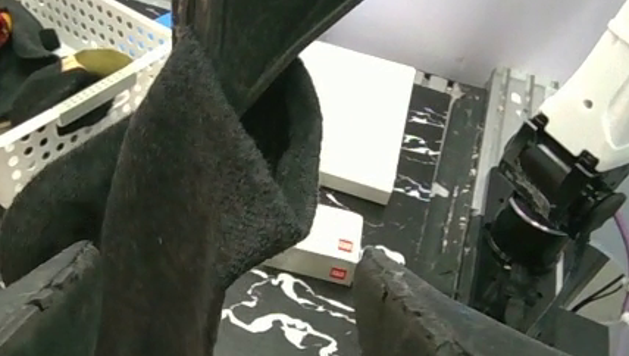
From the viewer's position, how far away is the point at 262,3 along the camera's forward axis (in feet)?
0.500

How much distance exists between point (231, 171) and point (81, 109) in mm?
390

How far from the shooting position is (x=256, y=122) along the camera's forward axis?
166 millimetres

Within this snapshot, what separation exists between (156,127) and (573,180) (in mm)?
408

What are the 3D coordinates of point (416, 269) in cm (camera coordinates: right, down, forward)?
(8.9, 8.1, 57.9)

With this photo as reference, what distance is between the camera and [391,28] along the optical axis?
819 mm

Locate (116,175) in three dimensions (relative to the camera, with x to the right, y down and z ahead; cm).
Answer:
(-5.4, -0.1, 16.9)

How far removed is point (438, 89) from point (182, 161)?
66.9 centimetres

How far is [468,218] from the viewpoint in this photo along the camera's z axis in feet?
2.103

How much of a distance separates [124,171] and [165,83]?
0.096 feet

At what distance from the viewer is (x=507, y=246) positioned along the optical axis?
578mm

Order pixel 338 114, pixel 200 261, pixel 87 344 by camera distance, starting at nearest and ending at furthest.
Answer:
pixel 87 344
pixel 200 261
pixel 338 114

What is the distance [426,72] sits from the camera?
81.6cm

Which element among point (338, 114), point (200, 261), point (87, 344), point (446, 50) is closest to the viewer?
point (87, 344)

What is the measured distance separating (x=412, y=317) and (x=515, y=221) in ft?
1.579

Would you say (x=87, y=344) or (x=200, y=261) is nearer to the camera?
(x=87, y=344)

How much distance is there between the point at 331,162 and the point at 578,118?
224 mm

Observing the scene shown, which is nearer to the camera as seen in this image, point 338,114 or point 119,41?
point 119,41

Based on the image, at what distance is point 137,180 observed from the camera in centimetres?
16.1

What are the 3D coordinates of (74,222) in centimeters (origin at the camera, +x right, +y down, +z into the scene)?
(-7.1, 1.3, 18.2)

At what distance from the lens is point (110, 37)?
0.625 metres

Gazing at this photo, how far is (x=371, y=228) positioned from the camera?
599 mm
